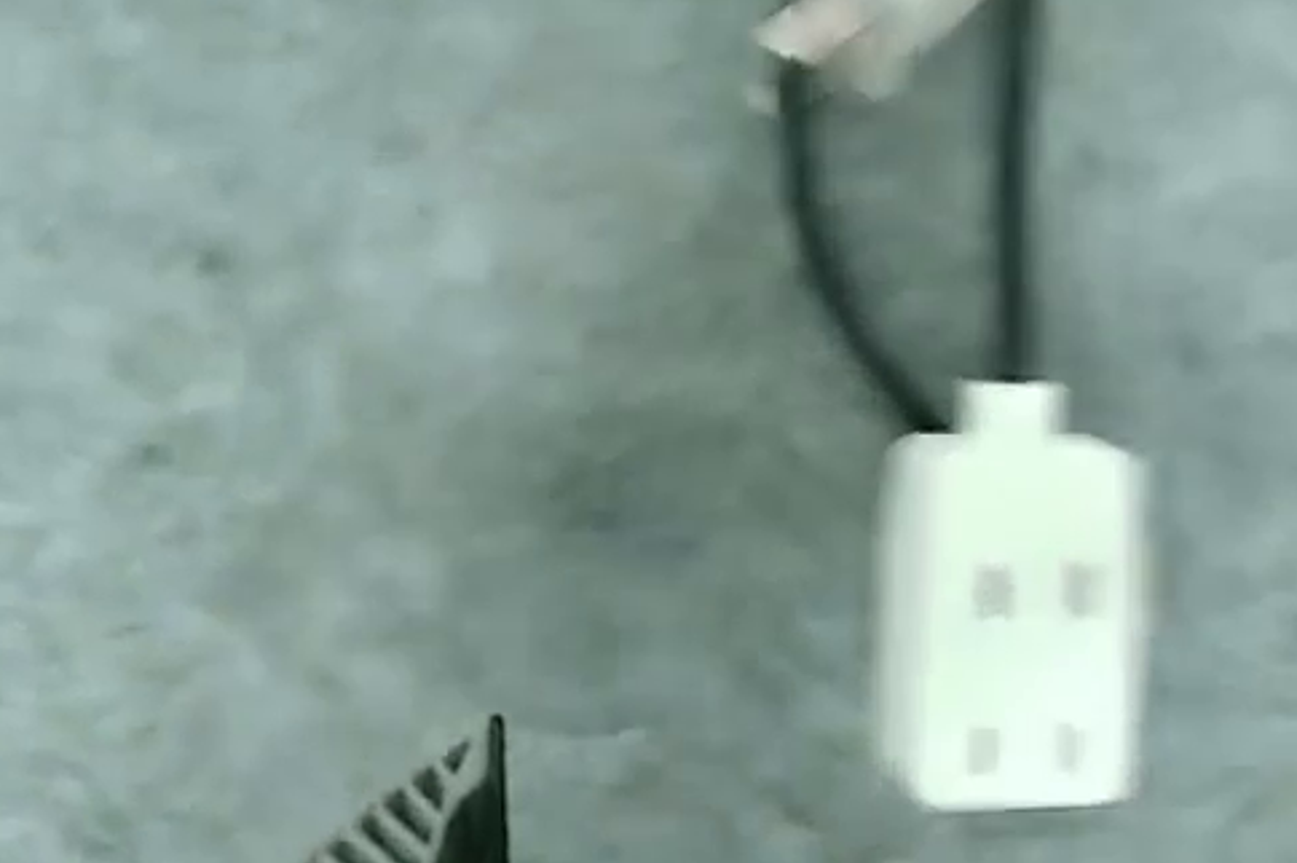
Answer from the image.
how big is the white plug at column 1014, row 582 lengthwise 5.7 centimeters.
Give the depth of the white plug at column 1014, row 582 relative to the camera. 16.0 centimeters.
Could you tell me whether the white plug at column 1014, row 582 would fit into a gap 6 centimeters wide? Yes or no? Yes.
